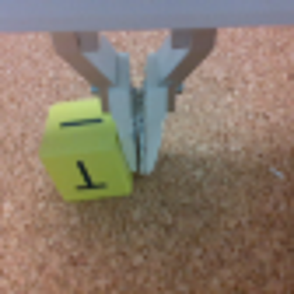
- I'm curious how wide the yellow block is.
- 1.3 inches.
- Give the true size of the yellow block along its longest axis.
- 1.9 inches.
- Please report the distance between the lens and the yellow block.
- 6.1 inches.
